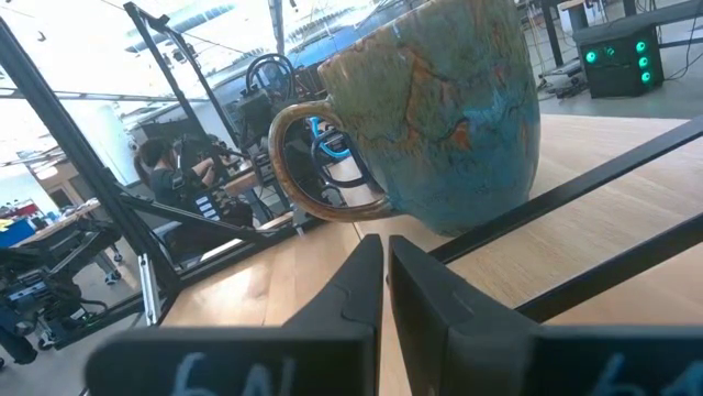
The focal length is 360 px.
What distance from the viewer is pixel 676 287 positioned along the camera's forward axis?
0.277 meters

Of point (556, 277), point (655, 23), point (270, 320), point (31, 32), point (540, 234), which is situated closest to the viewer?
point (556, 277)

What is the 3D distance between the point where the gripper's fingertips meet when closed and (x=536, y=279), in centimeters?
7.1

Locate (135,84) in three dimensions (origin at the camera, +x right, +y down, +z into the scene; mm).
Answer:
(-2394, -1263, 3926)

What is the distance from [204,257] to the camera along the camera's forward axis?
2.766 feet

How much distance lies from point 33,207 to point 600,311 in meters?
5.396

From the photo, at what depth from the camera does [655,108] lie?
264.2 cm

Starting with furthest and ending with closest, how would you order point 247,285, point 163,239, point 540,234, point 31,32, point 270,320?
1. point 31,32
2. point 163,239
3. point 247,285
4. point 270,320
5. point 540,234

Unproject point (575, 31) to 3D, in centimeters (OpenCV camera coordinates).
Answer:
(221.0, -165.0, 350.1)

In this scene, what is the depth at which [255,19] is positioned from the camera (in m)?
4.159

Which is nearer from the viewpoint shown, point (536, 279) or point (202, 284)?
point (536, 279)

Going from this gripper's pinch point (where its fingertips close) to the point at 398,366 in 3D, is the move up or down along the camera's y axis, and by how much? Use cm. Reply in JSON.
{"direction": "down", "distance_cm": 13.7}

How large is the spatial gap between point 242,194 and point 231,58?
2724 mm

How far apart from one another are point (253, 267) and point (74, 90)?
13.902 feet

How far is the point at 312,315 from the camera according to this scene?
63mm

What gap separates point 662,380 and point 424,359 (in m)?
0.037

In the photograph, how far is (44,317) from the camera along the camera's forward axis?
79.2cm

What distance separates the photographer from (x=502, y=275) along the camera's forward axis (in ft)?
0.507

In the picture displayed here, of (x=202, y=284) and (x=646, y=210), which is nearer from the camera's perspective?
(x=646, y=210)

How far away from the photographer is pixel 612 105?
10.033 ft

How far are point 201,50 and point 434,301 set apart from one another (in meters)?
4.710

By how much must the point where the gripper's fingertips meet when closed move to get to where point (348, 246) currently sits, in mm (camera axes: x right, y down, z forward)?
(-16, 65, 507)

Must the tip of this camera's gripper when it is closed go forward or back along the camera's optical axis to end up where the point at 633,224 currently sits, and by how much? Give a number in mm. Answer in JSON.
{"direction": "forward", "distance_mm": 33}

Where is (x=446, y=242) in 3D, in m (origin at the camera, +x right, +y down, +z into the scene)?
(0.054, 0.025, 0.205)

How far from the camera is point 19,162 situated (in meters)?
4.017

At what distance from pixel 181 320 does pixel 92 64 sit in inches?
167.68

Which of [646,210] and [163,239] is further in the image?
[163,239]
